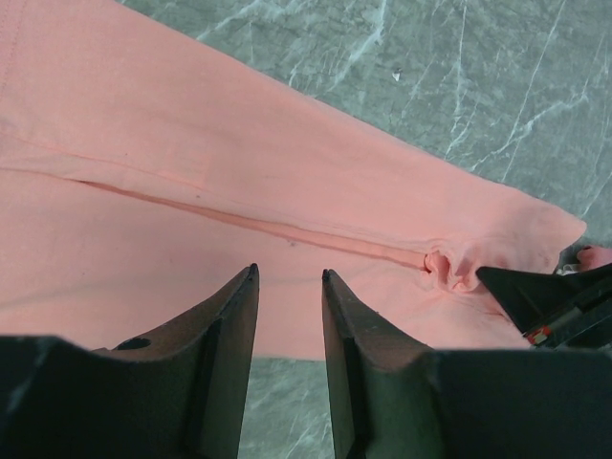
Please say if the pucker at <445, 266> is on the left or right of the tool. right
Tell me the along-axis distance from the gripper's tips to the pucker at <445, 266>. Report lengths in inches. 6.3 inches
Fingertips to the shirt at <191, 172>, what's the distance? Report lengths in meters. 0.156 meters
